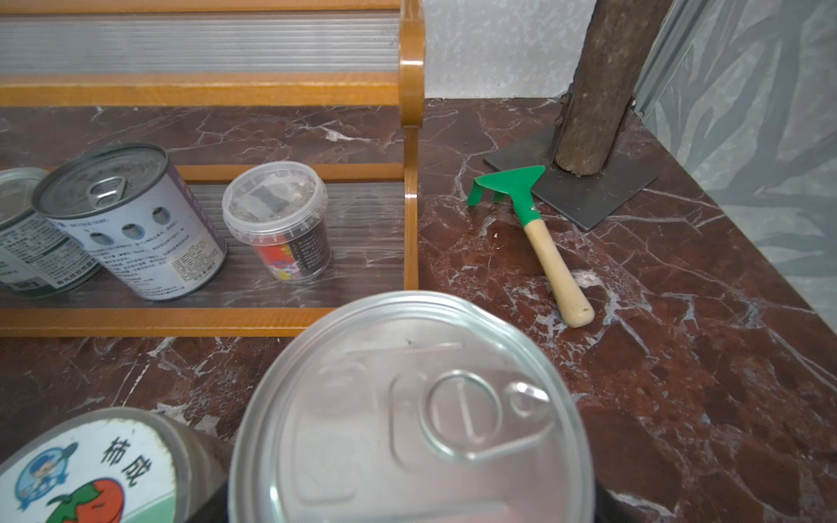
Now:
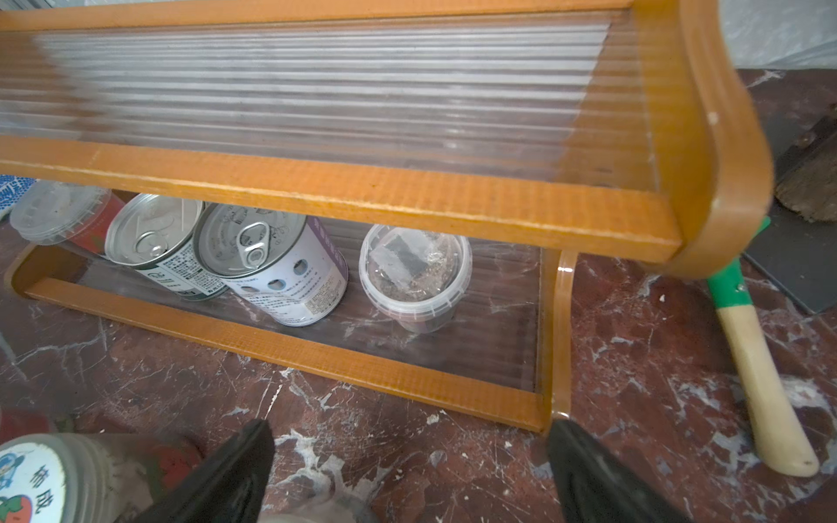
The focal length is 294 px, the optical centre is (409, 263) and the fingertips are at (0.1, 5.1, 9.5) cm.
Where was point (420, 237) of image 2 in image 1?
[282, 183]
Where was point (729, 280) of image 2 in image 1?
[525, 205]
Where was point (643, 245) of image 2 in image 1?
[380, 89]
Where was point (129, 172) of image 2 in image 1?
out of view
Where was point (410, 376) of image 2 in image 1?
[285, 315]
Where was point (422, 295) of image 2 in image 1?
[280, 218]
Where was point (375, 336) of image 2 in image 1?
[257, 301]
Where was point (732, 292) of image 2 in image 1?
[528, 212]
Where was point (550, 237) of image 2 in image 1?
[325, 93]
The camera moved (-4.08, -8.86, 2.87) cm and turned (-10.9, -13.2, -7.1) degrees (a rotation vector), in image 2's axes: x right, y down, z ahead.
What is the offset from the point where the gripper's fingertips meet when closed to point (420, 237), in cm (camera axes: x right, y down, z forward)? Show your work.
In image 1: (282, 183)
Lens distortion: small
Corrected for the turn = (282, 183) rotated by (10.9, 13.2, 7.1) degrees = (364, 115)
Shift in y = 115 - 237 = -122 px
Pixels from centre = 115 - 263 = -148 px
Depth = (focal length × move down - pixels from centre × move ahead) / shift = (294 × (-8.86) - (-148) × 2.87) / (-122) = (-2604.84 - (-424.76)) / (-122) = -2180.08 / (-122) = 17.9 cm
Right of the camera = (x - centre x) × depth / focal length = (420 - 409) × 17.9 / 294 = 0.7 cm
Down from the camera = (y - centre y) × depth / focal length = (237 - 263) × 17.9 / 294 = -1.6 cm
From the fingertips = (right, down, depth) - fingertips = (0.7, -1.6, 17.9) - (0.1, 5.1, 9.5) = (0.6, -6.7, 8.4) cm
Is that point where the fingertips would close? no
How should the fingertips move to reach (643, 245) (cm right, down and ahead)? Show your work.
In image 1: (380, 89)
Lens distortion: small, but non-square pixels can throw off triangulation
Estimated depth ≈ 8.3 cm
Right of the camera = (x - centre x) × depth / focal length = (643 - 409) × 8.3 / 294 = 6.6 cm
Down from the camera = (y - centre y) × depth / focal length = (245 - 263) × 8.3 / 294 = -0.5 cm
From the fingertips = (right, down, depth) - fingertips = (6.6, -0.5, 8.3) - (0.1, 5.1, 9.5) = (6.5, -5.6, -1.2) cm
Is that point where the fingertips would close? no
